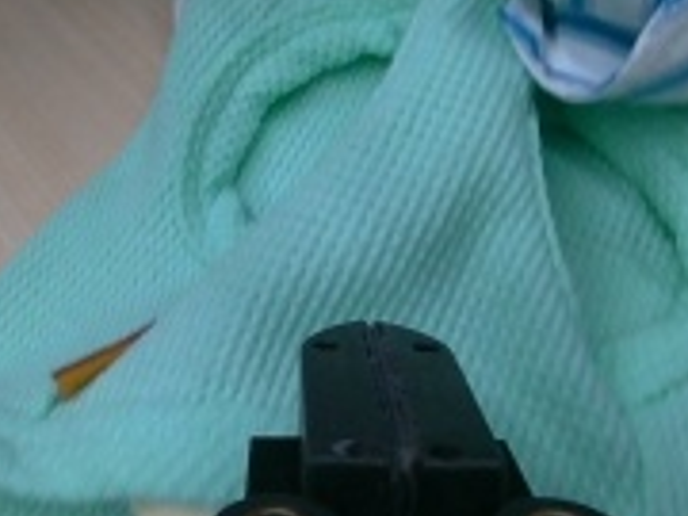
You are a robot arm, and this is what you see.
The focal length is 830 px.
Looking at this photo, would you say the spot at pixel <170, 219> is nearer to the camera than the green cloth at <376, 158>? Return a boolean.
False
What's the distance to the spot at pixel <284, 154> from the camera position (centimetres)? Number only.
17.9
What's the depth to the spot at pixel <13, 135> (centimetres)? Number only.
19.9
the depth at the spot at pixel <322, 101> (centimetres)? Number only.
18.4
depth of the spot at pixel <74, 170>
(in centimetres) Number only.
19.1
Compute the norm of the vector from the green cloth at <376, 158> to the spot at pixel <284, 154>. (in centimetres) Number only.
4.4
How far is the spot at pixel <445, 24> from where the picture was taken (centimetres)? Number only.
15.3
